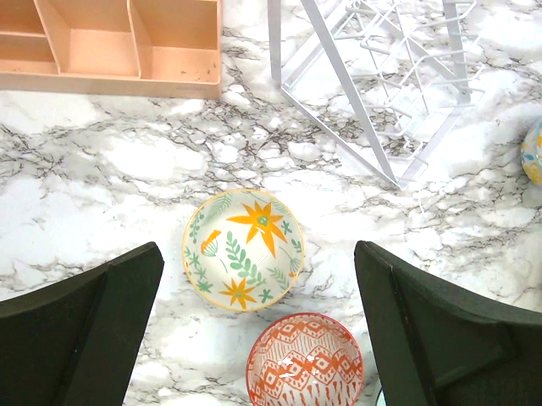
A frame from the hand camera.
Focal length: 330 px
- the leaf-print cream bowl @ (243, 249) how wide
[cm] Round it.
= 12
